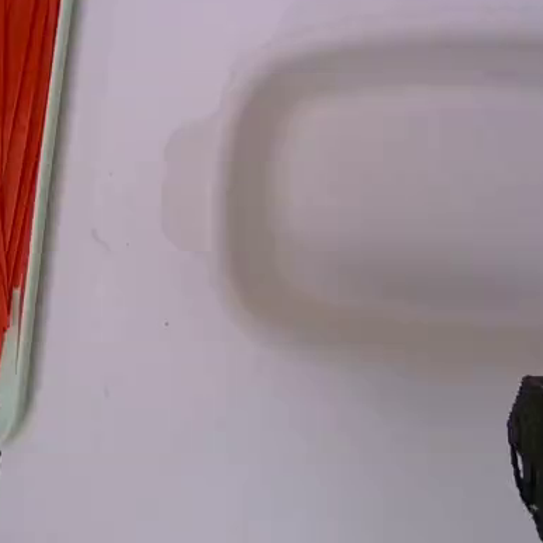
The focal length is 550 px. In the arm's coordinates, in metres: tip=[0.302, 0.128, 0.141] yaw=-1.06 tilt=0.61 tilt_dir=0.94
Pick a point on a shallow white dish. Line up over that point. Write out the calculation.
Shallow white dish: at (445, 192)
Spot straight below the gripper: (358, 318)
Gap right in the image ≈ 0.041 m
Gap up in the image ≈ 0.057 m
Image right, in the arm's axes = (cos(yaw), sin(yaw)) = (cos(-1.06), sin(-1.06)) = (0.489, -0.872)
Image up, in the arm's axes = (-sin(yaw), cos(yaw)) = (0.872, 0.489)
Move = gap right × image right + gap up × image up = 0.041 × (0.489, -0.872) + 0.057 × (0.872, 0.489) = (0.070, -0.008) m
Target = tip + move = (0.302, 0.128) + (0.070, -0.008) = (0.372, 0.120) m
Length of the move = √(0.070² + (-0.008)²) = 0.070 m
Lined up before moving (within 0.02 m)? 0.070 ≥ 0.02, so no
